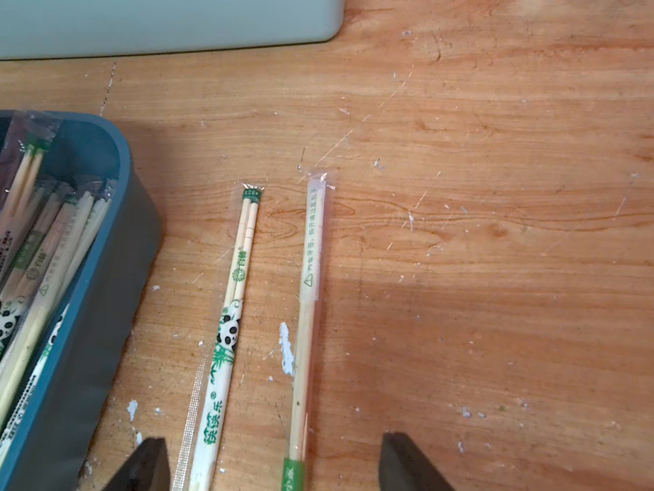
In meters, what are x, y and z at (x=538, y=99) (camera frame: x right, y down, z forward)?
(0.137, -0.090, 0.264)

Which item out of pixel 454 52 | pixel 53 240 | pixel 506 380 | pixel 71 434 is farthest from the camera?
pixel 454 52

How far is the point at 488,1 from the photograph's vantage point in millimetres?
308

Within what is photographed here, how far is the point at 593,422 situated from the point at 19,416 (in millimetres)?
293

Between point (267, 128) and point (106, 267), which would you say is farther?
point (267, 128)

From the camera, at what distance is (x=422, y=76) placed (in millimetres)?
279

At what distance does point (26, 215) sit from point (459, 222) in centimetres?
28.9

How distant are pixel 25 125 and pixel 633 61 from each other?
0.394 meters

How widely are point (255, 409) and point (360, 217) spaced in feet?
0.400

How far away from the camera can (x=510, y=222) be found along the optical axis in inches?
8.95

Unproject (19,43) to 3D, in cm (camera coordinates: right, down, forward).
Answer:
(-28.4, -17.4, 29.6)

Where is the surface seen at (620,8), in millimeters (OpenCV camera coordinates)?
(206, -158, 294)

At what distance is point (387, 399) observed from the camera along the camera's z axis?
18.9 centimetres

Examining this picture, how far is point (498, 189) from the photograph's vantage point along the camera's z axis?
237mm

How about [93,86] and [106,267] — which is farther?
[93,86]

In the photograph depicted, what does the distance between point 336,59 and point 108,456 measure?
295mm

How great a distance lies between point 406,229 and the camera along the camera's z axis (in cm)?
22.8

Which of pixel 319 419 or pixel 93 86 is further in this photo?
pixel 93 86

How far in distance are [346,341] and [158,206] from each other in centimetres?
15.5

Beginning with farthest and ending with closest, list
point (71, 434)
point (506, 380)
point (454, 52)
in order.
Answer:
1. point (454, 52)
2. point (506, 380)
3. point (71, 434)

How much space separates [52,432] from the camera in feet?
0.464

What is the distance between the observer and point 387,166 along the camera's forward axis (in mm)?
247

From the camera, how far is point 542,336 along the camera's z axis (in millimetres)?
200
